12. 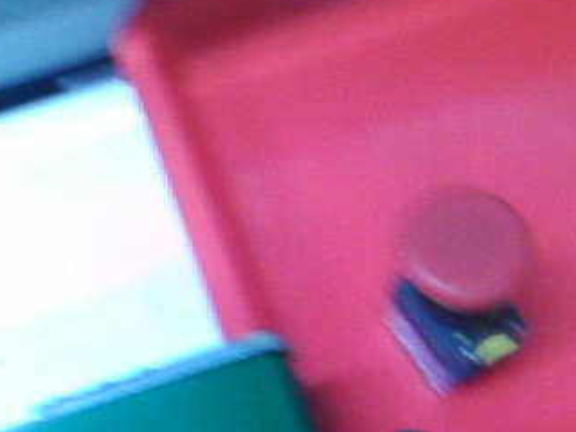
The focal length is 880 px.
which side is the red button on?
Right

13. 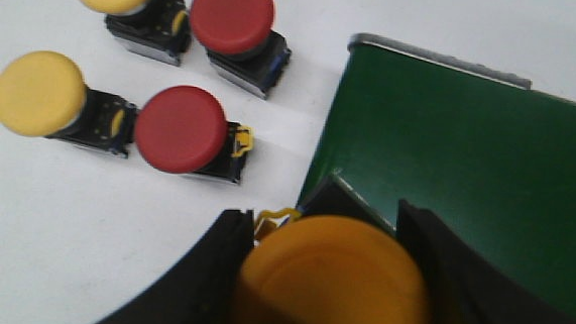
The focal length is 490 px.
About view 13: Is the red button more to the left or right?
Left

